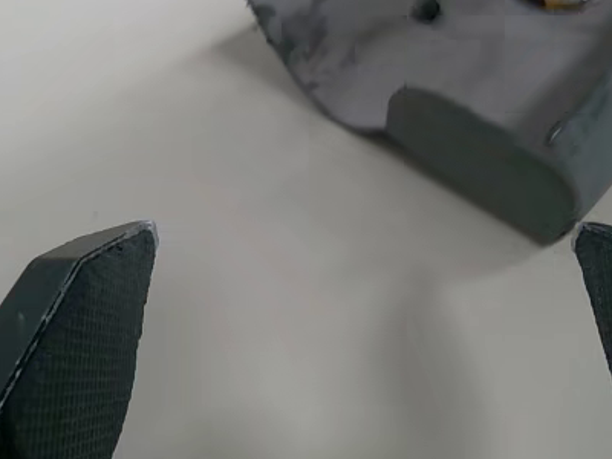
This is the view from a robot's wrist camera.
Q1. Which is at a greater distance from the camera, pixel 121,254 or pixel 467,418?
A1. pixel 467,418

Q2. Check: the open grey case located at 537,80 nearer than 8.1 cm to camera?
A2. no

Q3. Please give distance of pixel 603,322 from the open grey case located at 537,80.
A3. 10.5 cm

